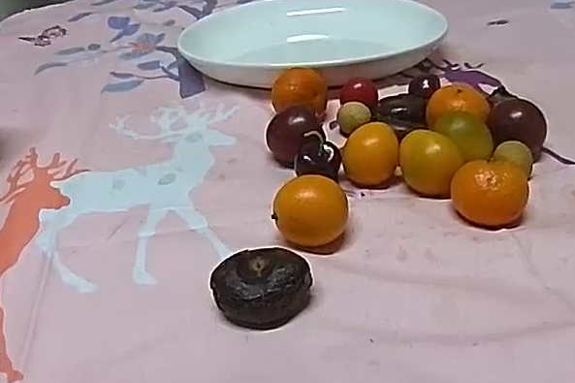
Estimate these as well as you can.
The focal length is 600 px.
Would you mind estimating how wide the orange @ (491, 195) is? Best guess: 4.3 centimeters.
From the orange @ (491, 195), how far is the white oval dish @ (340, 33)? 35.9 centimeters
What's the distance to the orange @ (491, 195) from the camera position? 31.4 centimeters or so.
